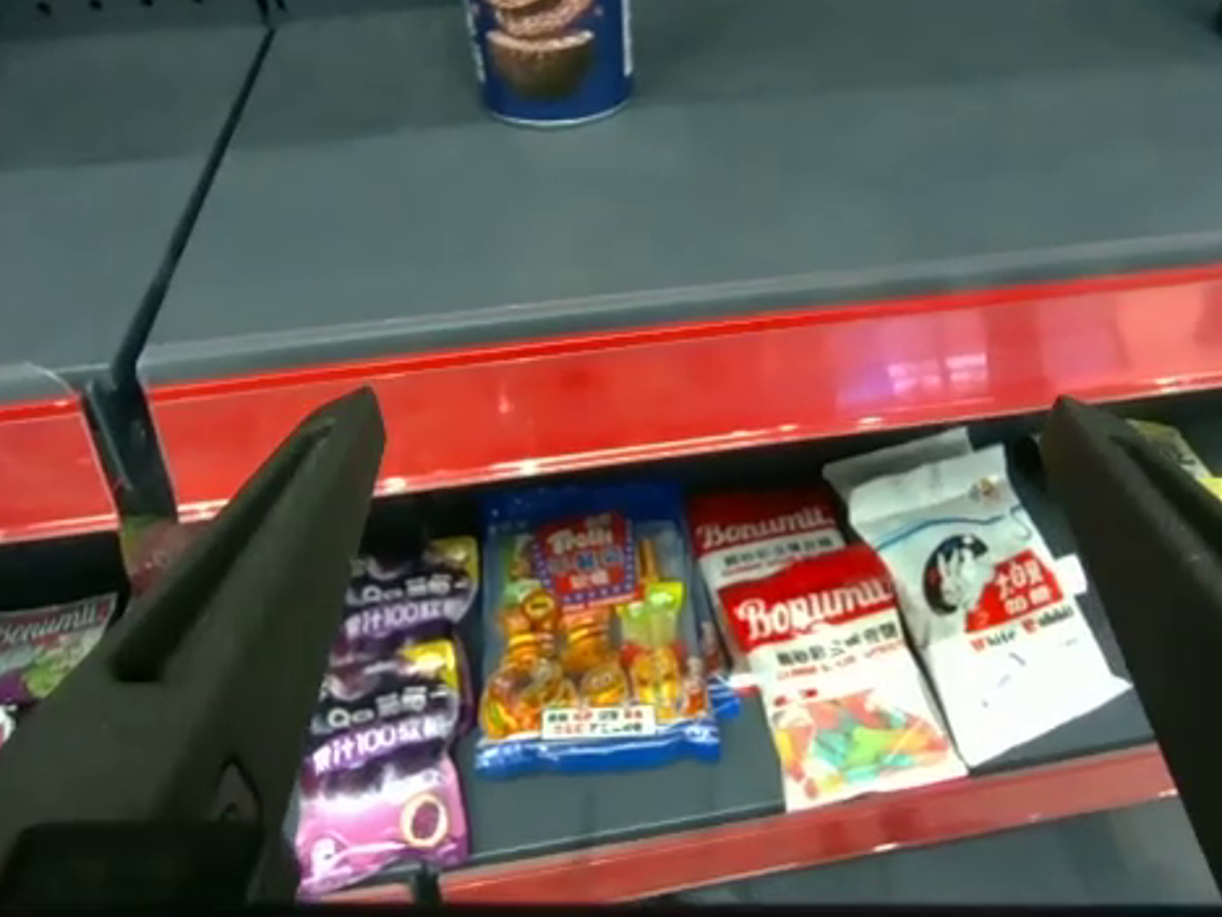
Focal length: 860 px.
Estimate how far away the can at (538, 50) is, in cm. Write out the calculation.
Actual size: about 6.2 cm
Edges: (473, 50), (630, 50)
Size in the image = 630 - 473 = 157 px
Distance from the camera = focal length * actual size / size in the image = 860 * 6.2 / 157 = 34.0 cm
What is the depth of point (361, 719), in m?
0.588
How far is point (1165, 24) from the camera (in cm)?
41.0
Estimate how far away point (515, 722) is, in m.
0.567
